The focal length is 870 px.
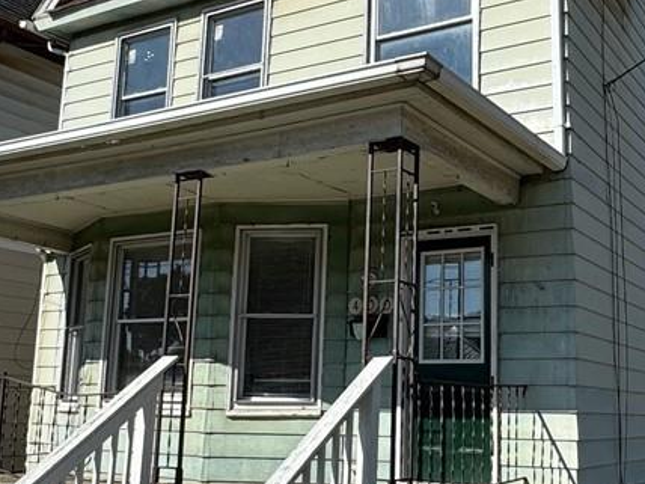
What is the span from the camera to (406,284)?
5.84 metres

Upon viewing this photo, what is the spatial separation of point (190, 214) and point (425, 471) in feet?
11.0

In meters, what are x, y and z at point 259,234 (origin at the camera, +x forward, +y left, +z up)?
(8.57, 0.59, 0.08)

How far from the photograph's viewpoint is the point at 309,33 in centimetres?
918

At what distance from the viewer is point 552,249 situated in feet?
23.2

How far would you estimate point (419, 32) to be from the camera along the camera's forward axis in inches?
327

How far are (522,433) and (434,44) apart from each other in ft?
12.2

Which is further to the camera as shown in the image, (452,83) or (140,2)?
(140,2)

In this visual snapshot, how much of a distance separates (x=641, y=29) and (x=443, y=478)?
5872mm

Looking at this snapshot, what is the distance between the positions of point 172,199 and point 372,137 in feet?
10.8

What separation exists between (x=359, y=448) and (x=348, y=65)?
189 inches

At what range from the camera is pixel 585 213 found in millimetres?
7410

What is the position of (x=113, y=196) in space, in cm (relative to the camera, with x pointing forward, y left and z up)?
(854, 197, 44)

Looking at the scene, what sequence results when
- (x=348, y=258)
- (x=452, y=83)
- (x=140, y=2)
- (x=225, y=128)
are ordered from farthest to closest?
(x=140, y=2) > (x=348, y=258) > (x=225, y=128) > (x=452, y=83)

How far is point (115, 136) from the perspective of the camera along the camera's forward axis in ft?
23.9

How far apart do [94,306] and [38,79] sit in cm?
554

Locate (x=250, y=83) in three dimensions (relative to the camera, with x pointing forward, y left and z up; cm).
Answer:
(970, 77, 176)

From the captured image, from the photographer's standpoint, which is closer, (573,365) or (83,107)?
(573,365)

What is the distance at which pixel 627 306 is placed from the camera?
833 centimetres

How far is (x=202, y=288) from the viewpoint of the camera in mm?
8593

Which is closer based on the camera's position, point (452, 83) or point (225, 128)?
point (452, 83)

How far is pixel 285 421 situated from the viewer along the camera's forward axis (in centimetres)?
813

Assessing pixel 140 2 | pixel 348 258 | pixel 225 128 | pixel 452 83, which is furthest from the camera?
pixel 140 2
